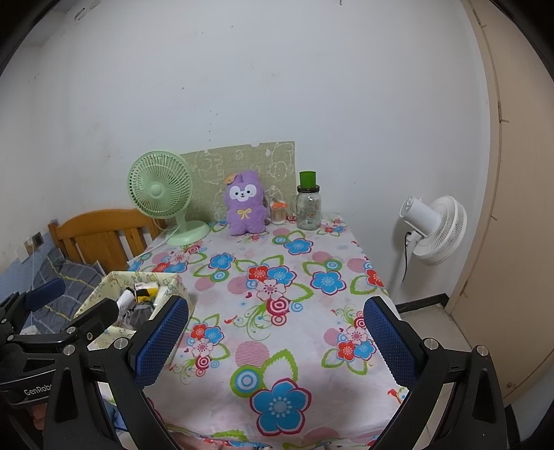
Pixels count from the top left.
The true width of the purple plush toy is 12.6 cm.
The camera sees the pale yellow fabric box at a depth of 33.4 cm.
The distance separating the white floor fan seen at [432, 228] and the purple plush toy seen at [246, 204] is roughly 69.1 cm.
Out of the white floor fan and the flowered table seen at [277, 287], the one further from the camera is the white floor fan.
